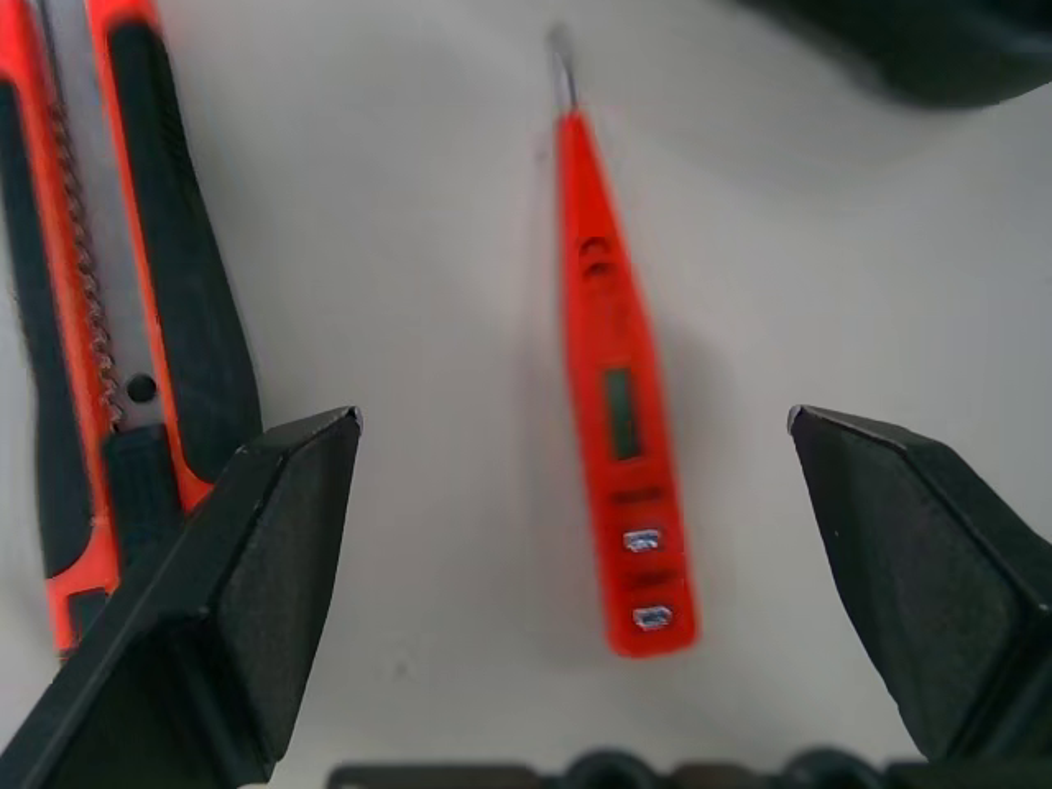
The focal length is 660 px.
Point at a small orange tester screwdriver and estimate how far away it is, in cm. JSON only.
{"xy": [618, 395], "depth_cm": 12.0}
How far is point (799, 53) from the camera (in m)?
0.132
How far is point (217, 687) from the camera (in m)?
0.061
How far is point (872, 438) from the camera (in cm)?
8.1
